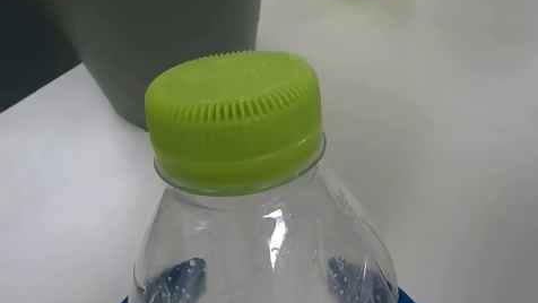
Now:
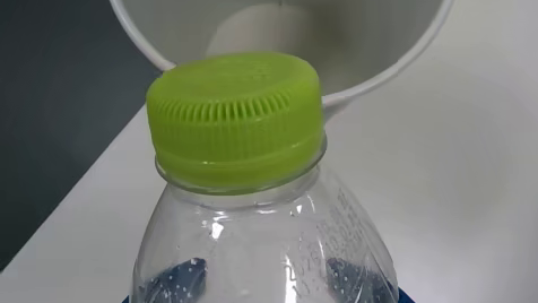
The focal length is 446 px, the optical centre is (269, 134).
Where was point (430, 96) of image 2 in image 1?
[331, 111]
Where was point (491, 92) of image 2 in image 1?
[396, 115]
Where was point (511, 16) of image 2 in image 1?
[424, 54]
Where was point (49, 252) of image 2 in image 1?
out of view
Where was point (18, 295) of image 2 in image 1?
out of view
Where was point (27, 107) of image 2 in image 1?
out of view
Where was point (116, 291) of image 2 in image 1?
out of view
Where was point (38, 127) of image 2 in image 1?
out of view
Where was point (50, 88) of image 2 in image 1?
out of view
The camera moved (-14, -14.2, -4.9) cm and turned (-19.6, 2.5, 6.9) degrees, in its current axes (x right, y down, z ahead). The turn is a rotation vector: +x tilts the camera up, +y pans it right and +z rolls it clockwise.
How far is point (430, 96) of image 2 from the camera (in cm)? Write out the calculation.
Match in image 1: (331, 111)
Lens distortion: small
Without the rotation = (331, 111) rotated by (19.6, -2.5, -6.9) degrees = (302, -57)
Shift in y = -57 - 96 = -153 px
Pixels from centre = -57 - 134 = -191 px
Depth = (focal length · move down - pixels from centre · move ahead) / shift = (446 · (-14.2) - (-191) · (-4.9)) / (-153) = (-6333.2 - 935.9) / (-153) = -7269.1 / (-153) = 47.5 cm
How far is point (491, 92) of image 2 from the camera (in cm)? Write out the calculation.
Match in image 1: (396, 115)
Lens distortion: small
Without the rotation = (396, 115) rotated by (19.6, -2.5, -6.9) degrees = (372, -61)
Shift in y = -61 - 92 = -153 px
Pixels from centre = -61 - 134 = -195 px
Depth = (focal length · move down - pixels from centre · move ahead) / shift = (446 · (-14.2) - (-195) · (-4.9)) / (-153) = (-6333.2 - 955.5) / (-153) = -7288.7 / (-153) = 47.6 cm
